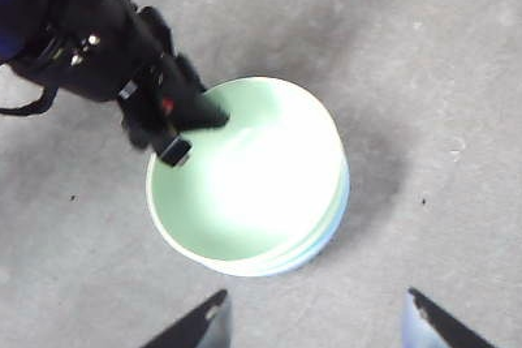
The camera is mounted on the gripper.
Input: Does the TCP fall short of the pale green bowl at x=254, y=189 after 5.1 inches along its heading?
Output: yep
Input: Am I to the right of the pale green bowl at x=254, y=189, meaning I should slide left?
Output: yep
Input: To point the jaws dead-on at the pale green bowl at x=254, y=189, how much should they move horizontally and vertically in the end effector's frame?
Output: left: 1.9 inches / down: 3.4 inches
